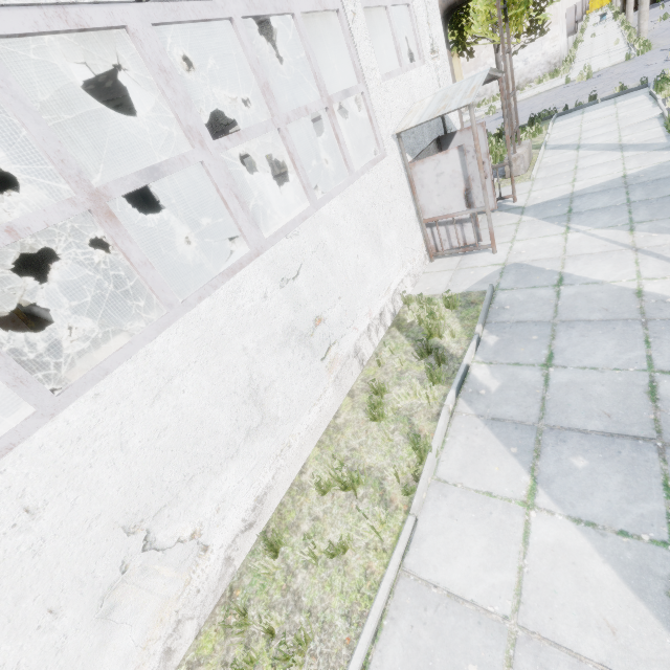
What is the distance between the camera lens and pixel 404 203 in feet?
23.9

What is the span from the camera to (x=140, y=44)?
3113mm

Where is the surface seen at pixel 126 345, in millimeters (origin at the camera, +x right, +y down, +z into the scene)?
(-1889, 99, 3029)

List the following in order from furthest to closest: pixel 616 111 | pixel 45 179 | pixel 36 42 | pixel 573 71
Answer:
pixel 573 71, pixel 45 179, pixel 616 111, pixel 36 42

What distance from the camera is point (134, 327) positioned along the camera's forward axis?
562 inches

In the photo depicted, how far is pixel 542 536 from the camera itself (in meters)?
3.04

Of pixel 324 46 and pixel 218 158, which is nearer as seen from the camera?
pixel 218 158

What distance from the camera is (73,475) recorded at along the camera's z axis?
270 cm

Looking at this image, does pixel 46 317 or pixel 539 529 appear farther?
pixel 46 317

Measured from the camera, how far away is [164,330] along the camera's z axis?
10.8 feet

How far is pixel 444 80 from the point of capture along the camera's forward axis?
29.9 feet

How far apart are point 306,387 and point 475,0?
14881 millimetres

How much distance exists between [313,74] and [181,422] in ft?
17.2

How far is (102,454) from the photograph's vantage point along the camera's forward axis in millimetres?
2855

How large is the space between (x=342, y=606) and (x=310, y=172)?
45.2ft

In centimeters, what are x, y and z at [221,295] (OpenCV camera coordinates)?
(-127, -44, 375)

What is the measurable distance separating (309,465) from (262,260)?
289cm

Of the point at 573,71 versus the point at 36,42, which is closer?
the point at 36,42

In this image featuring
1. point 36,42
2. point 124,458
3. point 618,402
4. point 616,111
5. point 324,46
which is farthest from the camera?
point 616,111

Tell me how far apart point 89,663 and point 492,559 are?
355cm

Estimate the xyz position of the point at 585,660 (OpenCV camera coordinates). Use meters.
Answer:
(1.78, 2.31, 2.38)

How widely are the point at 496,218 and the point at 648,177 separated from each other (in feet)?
10.0

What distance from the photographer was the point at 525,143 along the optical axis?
11.2m
